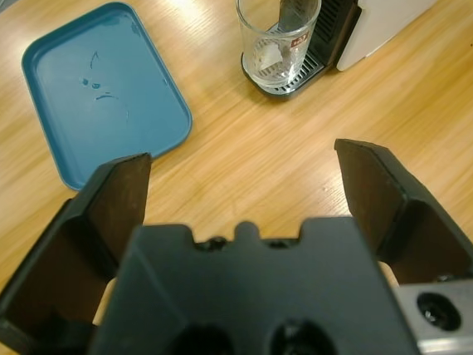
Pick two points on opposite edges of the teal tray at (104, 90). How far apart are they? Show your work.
Actual size ~ 17.1 cm
Opposite edges: (41, 125), (163, 64)
Size in pixels = sqrt((163 - 41)**2 + (125 - 64)**2) = 136 px
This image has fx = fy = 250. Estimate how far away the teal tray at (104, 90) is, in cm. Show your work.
Distance from the camera = focal length * actual size / size in pixels = 250 * 17.1 / 136 = 31.4 cm
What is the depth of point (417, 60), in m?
0.309
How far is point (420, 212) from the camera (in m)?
0.073
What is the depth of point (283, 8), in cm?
27.0
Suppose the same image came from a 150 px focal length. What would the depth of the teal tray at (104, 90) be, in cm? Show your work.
Distance from the camera = focal length * actual size / size in pixels = 150 * 17.1 / 136 = 18.9 cm
